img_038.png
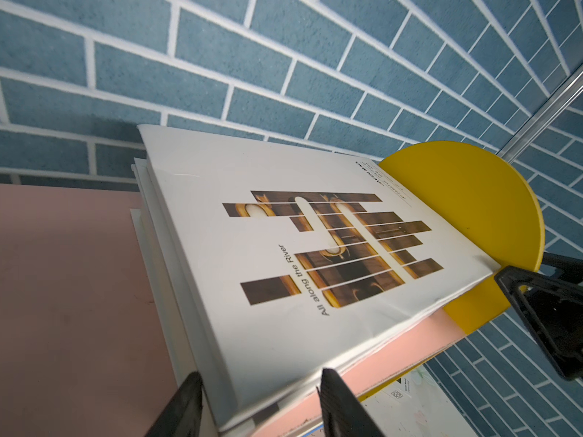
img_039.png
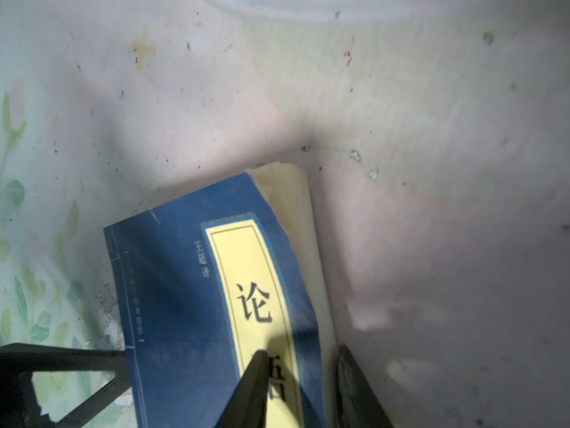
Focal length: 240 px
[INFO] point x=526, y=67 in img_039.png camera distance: 2.6 inches
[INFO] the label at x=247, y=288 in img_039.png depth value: 3.7 inches
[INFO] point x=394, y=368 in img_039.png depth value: 3.3 inches
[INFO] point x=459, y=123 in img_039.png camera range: 2.9 inches
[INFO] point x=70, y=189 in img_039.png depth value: 7.9 inches
